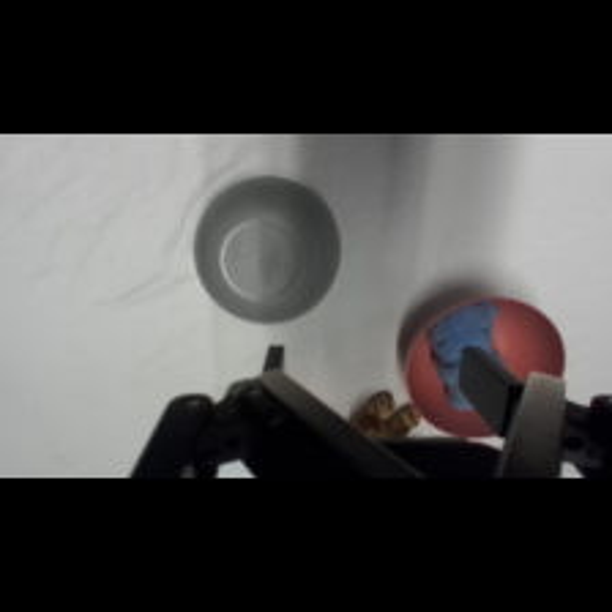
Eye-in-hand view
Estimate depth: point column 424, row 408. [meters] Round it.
Approximately 0.42 m
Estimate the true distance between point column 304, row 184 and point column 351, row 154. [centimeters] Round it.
Approximately 6 cm
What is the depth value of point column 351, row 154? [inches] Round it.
Approximately 15 in
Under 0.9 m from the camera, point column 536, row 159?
Yes
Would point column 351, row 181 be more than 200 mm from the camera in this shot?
Yes
